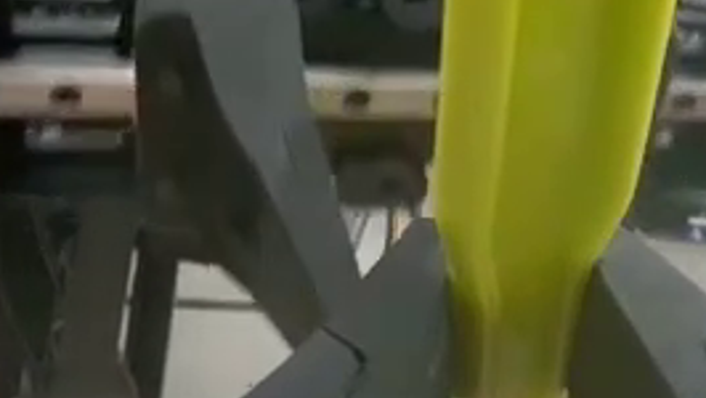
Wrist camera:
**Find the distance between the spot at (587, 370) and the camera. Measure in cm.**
8.5 cm.

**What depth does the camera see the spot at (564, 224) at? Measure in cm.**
8.5 cm.

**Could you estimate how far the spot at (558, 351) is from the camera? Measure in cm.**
9.3 cm.

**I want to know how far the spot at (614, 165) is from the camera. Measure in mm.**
82 mm.

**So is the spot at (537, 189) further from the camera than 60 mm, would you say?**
Yes.

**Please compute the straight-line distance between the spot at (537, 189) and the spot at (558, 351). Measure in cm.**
2.0 cm.

